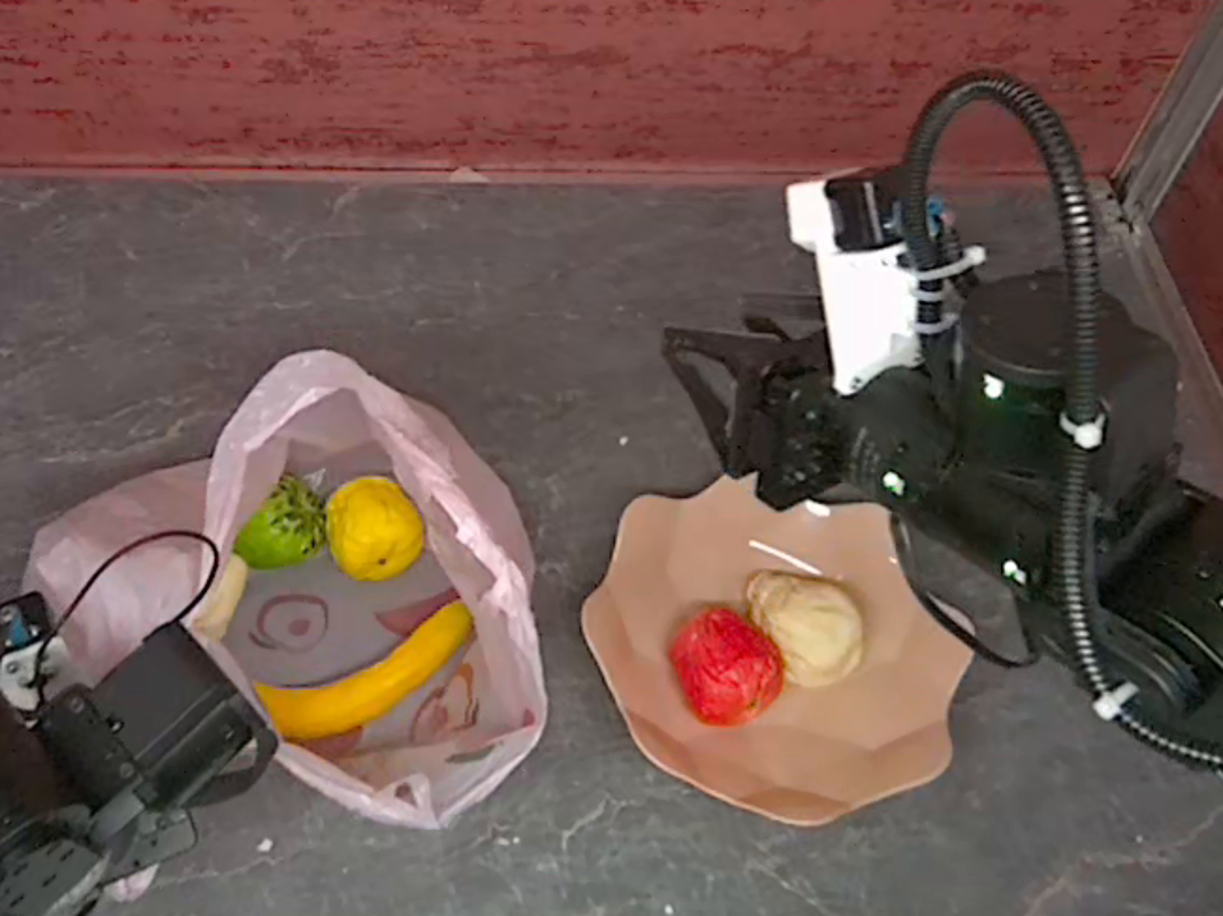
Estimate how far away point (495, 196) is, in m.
1.230
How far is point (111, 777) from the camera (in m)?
0.561
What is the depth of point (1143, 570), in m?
0.495
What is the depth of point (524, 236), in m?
1.206
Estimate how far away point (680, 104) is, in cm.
120.3
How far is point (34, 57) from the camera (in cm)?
116.9
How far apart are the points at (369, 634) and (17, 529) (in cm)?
27.8
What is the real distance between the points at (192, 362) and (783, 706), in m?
0.522
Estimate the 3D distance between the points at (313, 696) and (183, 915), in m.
0.152
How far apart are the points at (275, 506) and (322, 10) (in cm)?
42.5
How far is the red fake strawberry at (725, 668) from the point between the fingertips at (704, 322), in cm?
30.4
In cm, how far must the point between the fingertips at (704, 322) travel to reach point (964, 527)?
17.5
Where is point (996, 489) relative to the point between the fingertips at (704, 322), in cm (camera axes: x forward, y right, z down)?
-14.7, 8.3, 6.3
